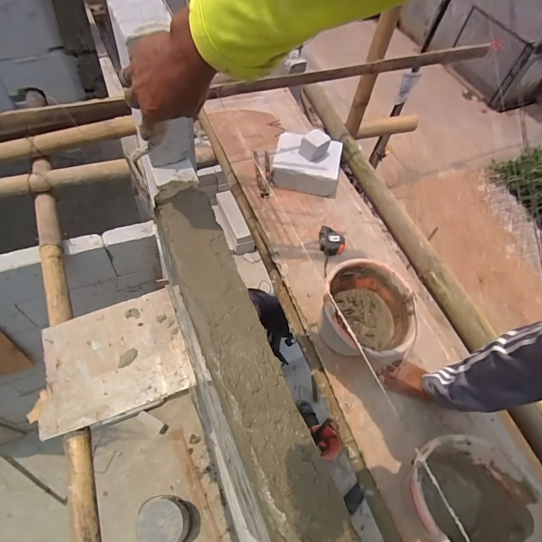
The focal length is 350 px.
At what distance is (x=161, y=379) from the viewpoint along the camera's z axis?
93.2cm

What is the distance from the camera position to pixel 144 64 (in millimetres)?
417

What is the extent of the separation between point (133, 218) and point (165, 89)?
90.61 inches

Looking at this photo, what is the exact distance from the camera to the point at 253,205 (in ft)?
3.917

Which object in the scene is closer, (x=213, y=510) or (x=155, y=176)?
(x=155, y=176)

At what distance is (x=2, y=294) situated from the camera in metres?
1.299

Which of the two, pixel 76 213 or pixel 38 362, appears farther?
pixel 76 213

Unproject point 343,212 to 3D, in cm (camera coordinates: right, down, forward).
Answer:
(23.5, -18.0, 124.3)

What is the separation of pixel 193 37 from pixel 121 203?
7.390ft

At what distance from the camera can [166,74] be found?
0.404 m

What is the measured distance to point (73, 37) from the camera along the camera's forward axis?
5.374ft

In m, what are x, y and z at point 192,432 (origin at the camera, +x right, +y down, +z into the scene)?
(-0.611, 1.256, 2.504)

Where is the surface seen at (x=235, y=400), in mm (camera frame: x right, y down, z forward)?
(-46, 167, 425)

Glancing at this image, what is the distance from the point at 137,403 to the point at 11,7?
5.474 feet

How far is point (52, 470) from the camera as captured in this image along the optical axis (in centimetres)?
211.8

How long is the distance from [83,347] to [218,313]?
687mm

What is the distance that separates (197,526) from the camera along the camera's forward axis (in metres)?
2.199

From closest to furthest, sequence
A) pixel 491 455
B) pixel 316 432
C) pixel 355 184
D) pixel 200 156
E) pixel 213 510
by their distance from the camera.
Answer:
pixel 491 455 < pixel 355 184 < pixel 200 156 < pixel 213 510 < pixel 316 432

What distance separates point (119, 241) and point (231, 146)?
21.64 inches

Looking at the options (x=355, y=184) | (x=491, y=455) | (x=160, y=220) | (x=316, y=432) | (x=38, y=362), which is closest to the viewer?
(x=160, y=220)

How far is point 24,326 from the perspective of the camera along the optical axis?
4.835 ft

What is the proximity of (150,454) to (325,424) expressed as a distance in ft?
4.464
